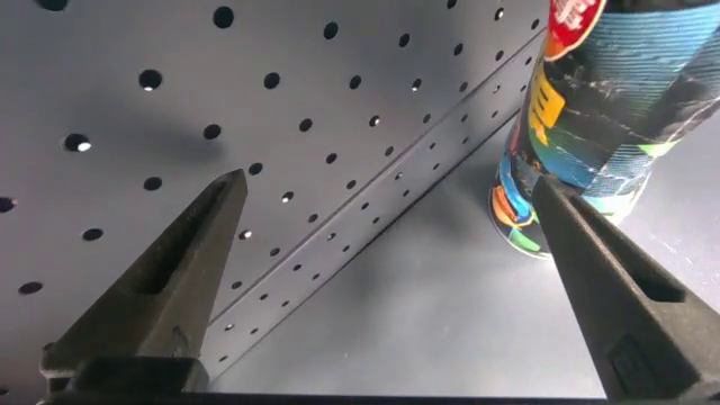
**Question:** Tell me if the point at (476, 180) is beyond 30 centimeters from the camera. Write 1 for yes and 0 for no.
**Answer:** 0

**Question:** Which is farther away in this picture, the point at (354, 372) or the point at (674, 316)?
**Answer:** The point at (354, 372).

**Question:** Give me the direct distance from the point at (439, 226) to the point at (389, 359).
**Answer:** About 8 centimeters.

**Question:** What distance is there between the point at (260, 52) and the point at (354, 372)?
**Answer:** About 16 centimeters.

**Question:** Which is nearer in depth, the point at (694, 232) or the point at (260, 52)?
**Answer:** The point at (260, 52).

**Question:** I need the actual distance from the point at (694, 232) to the point at (476, 180), not the on-screen one.
**Answer:** About 11 centimeters.

**Question:** How far does the point at (439, 226) lie from the point of view of this shot?
**Answer:** About 22 centimeters.

